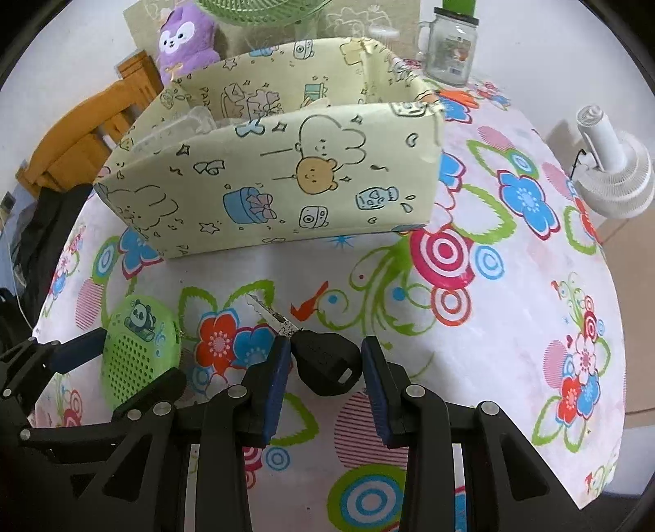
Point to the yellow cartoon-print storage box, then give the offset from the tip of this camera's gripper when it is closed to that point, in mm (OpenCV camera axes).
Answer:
(286, 184), offset (-20, -83, -13)

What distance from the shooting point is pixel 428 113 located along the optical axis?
0.08 meters

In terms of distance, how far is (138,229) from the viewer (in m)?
0.13

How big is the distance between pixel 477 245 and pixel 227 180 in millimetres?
171

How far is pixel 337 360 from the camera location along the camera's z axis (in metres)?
0.11

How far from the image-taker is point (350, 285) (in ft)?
0.52

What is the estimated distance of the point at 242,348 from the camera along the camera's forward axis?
0.15 meters

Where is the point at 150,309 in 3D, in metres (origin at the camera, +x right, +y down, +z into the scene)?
(-0.108, 0.018, 0.127)

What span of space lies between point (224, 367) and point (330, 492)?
103 millimetres

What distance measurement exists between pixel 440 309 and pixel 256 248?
132 mm

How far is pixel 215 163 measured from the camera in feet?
0.32

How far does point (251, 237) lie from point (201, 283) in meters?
0.05

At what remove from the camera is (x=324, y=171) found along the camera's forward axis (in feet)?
0.36

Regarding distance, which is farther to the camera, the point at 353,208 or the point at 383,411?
the point at 353,208

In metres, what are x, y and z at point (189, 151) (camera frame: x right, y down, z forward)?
(-0.061, -0.057, 0.090)

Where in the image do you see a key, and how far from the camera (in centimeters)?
(325,359), 11.2 centimeters

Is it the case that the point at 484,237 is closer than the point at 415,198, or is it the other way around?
the point at 415,198

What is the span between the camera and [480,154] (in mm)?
205

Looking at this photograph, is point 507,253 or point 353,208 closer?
point 353,208
